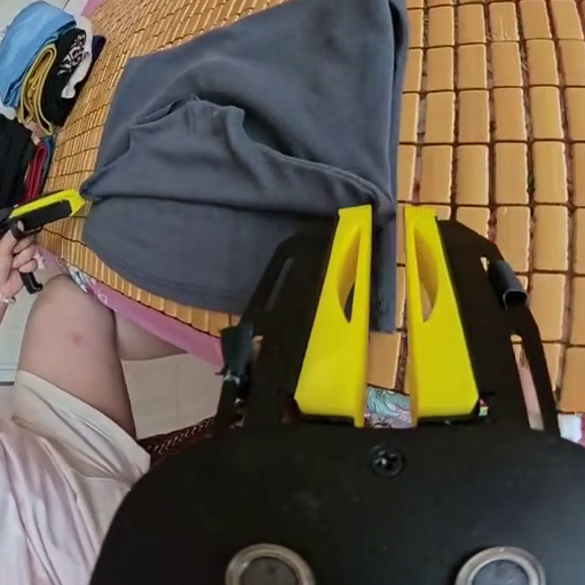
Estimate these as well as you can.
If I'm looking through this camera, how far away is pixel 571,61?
Approximately 9.7 centimeters.
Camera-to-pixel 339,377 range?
Approximately 7.0 centimeters.
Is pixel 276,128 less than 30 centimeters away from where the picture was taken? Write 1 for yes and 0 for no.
1
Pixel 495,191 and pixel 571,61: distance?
Approximately 9.5 centimeters.
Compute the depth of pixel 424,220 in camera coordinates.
Approximately 9.8 centimeters.
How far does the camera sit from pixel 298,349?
Approximately 7.6 centimeters.
